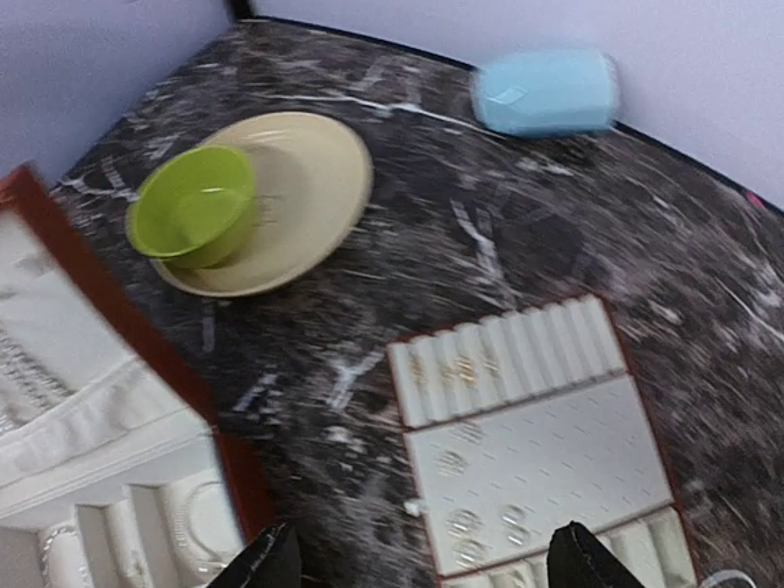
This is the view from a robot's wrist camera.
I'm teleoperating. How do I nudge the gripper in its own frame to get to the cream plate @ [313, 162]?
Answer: 100 mm to the left, 38 mm up, 353 mm forward
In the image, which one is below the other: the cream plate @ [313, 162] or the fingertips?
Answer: the fingertips
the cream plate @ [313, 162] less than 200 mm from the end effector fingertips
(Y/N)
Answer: N
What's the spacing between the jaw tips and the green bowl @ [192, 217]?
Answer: 370 mm
